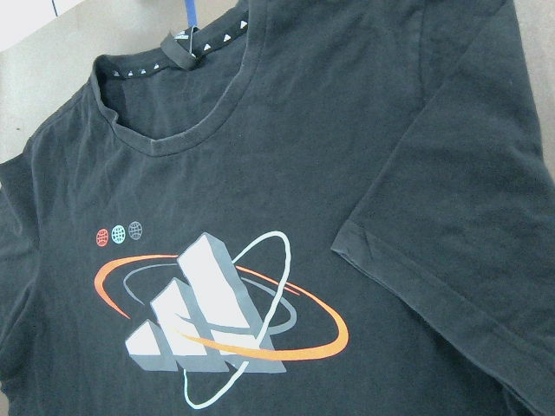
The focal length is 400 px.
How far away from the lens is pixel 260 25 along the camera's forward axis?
1.054 ft

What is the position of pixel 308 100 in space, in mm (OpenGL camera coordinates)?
(23, 81, -306)

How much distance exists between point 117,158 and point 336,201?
22.9cm

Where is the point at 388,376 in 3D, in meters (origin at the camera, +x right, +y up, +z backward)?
(0.072, -0.112, -0.263)

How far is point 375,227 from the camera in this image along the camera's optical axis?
27.0 cm

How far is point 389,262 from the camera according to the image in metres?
0.265

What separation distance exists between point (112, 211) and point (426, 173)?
0.959 ft

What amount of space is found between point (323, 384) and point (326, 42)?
0.250m

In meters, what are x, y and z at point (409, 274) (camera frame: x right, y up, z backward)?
(0.084, -0.043, -0.257)

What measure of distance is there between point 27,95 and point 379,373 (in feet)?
1.600

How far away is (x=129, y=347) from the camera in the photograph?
0.372 m

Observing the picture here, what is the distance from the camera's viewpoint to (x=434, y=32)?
26.7 cm

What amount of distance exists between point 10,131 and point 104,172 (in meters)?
0.183

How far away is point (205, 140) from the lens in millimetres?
345

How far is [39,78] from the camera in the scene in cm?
46.8

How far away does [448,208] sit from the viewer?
247 millimetres

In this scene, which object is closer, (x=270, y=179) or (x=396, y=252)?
(x=396, y=252)

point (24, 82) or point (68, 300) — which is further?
point (24, 82)

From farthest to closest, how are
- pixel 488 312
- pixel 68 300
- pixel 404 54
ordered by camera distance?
pixel 68 300
pixel 404 54
pixel 488 312

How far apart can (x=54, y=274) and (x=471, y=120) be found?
418 mm

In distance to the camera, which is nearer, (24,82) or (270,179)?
(270,179)

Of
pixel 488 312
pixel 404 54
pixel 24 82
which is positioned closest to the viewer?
pixel 488 312

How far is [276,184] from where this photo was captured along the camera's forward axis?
0.313 meters
